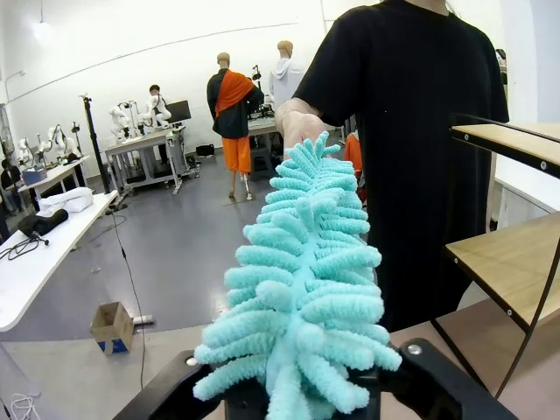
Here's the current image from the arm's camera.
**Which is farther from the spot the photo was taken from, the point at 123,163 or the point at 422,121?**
The point at 123,163.

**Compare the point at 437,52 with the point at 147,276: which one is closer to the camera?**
The point at 437,52.

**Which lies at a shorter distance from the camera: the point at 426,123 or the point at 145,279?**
The point at 426,123.

